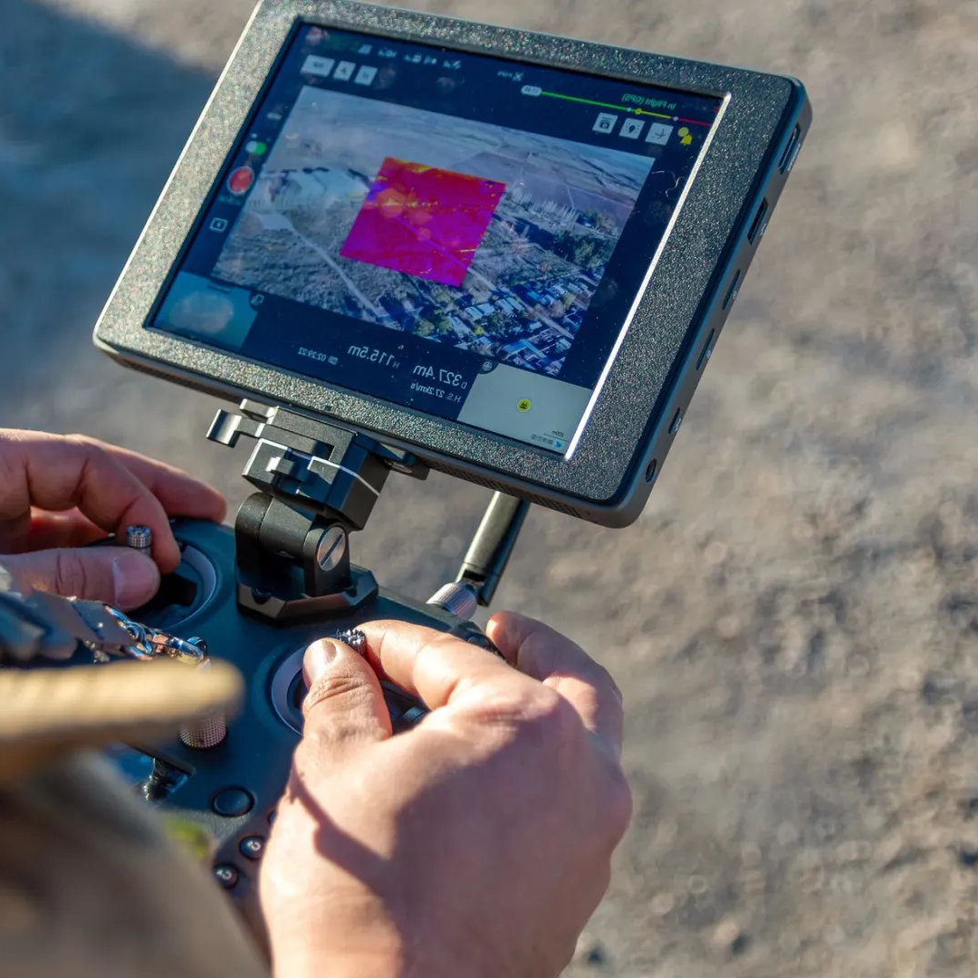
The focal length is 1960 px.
The black drone controller has a depth from the camera of 67.4 cm.
The distance from the metal mounting arm at <304, 511> to the black drone controller at <284, 615> is 3.6 cm.
